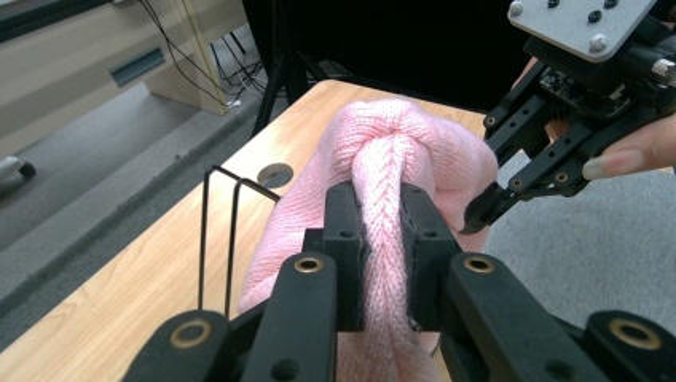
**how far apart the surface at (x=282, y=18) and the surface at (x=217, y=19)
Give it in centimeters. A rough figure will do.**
around 40 centimeters

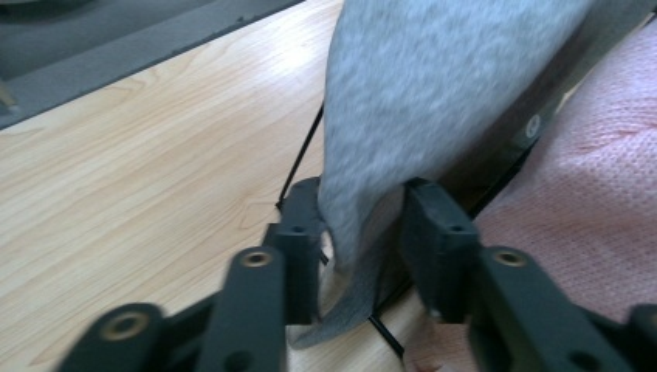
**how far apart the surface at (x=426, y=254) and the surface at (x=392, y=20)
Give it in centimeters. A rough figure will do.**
around 6 centimeters

